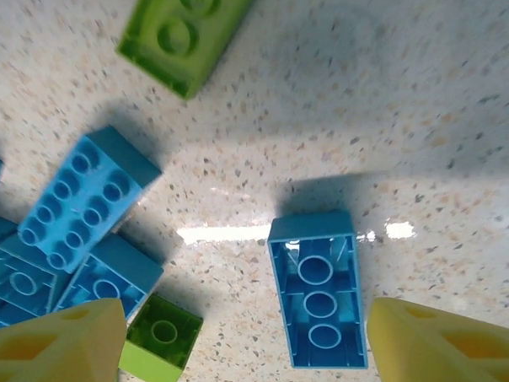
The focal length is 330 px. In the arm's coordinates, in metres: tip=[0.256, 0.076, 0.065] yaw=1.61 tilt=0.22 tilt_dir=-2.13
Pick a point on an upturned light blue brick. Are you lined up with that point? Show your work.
Upturned light blue brick: at (319, 289)
Where the gripper would land: (262, 249)
Gap right in the image ~ 0.022 m
Gap up in the image ~ -0.016 m
Image right, in the arm's axes = (cos(yaw), sin(yaw)) = (cos(1.61), sin(1.61)) = (-0.039, 0.999)
Image up, in the arm's axes = (-sin(yaw), cos(yaw)) = (-0.999, -0.039)
Move = gap right * image right + gap up * image up = 0.022 * (-0.039, 0.999) + (-0.016) * (-0.999, -0.039) = (0.015, 0.023) m
New position = tip + move = (0.256, 0.076) + (0.015, 0.023) = (0.271, 0.099) m
Length of the move = sqrt(0.015**2 + 0.023**2) = 0.027 m
Lined up (within 0.02 m)? 0.027 >= 0.02, so no
